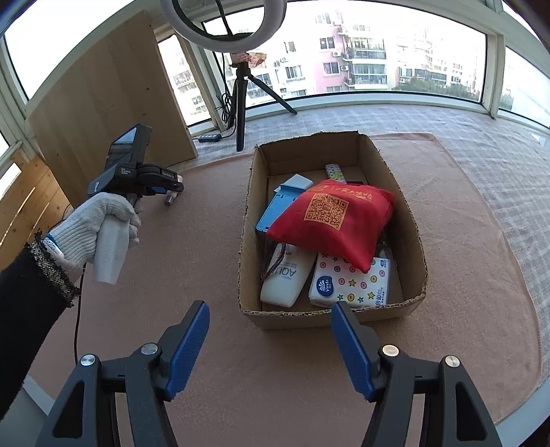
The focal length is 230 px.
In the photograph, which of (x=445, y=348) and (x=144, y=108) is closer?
(x=445, y=348)

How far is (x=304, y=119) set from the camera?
513 millimetres

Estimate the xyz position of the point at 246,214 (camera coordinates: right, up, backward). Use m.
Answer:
(-0.031, 0.010, -0.249)

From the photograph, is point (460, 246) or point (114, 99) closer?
point (460, 246)

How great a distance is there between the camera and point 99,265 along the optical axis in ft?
0.71

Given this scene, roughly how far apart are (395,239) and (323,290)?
0.11m

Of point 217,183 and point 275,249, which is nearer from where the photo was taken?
point 275,249

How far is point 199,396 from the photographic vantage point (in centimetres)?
18.3

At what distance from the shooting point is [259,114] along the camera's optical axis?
22.10 inches

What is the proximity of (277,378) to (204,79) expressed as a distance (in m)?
0.59

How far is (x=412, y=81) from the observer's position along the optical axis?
1.586ft

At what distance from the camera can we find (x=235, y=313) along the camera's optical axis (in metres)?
0.24

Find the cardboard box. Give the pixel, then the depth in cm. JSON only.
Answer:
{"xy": [299, 321], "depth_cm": 18.1}

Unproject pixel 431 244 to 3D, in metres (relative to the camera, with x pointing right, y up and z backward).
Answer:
(0.200, -0.021, -0.240)

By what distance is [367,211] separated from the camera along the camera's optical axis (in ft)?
0.68

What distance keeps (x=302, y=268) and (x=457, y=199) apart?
281mm

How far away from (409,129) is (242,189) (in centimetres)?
39.7

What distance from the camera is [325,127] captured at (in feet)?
1.55
